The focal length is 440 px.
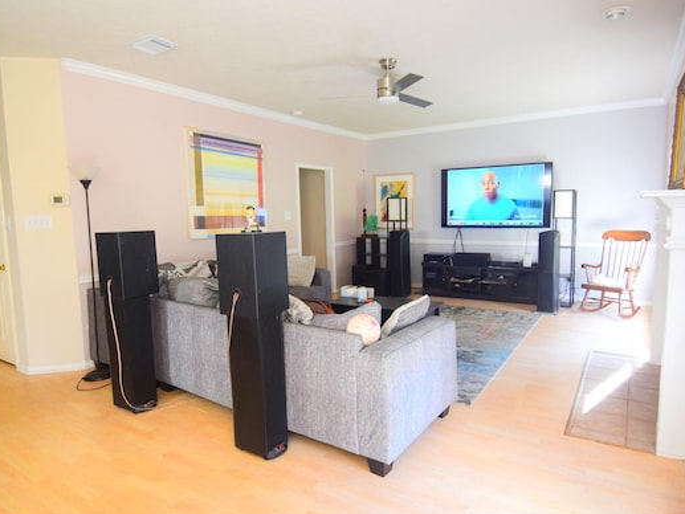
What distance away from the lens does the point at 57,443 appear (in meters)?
2.62

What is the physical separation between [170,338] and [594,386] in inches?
122

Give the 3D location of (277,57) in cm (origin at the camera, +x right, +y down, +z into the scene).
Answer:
(-53, -163, 365)

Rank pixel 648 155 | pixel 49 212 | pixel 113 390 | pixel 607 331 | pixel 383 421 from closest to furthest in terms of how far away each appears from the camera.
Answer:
pixel 383 421
pixel 113 390
pixel 49 212
pixel 607 331
pixel 648 155

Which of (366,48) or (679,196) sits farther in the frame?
(366,48)

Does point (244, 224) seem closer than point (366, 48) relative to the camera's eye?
No

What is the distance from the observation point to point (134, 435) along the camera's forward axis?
270 cm

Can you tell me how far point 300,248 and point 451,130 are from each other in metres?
2.92

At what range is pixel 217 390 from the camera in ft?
9.46

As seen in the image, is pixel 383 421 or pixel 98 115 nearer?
pixel 383 421

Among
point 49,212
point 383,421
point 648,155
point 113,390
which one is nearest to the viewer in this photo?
point 383,421

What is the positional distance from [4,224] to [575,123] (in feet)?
21.2

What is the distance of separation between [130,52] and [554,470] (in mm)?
4039

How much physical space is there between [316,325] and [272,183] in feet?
11.8

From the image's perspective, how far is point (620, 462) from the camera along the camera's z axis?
2.29m

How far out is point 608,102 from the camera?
5.54 meters

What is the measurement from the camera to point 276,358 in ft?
7.77

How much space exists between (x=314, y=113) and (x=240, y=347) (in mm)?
4087

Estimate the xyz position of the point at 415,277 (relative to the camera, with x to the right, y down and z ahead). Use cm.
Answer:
(121, 34, 738)

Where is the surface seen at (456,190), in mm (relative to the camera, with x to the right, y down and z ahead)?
(1702, -998, 6623)

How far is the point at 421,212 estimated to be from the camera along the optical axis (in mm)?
7157

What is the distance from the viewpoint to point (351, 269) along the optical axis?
711 centimetres

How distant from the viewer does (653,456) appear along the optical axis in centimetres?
233
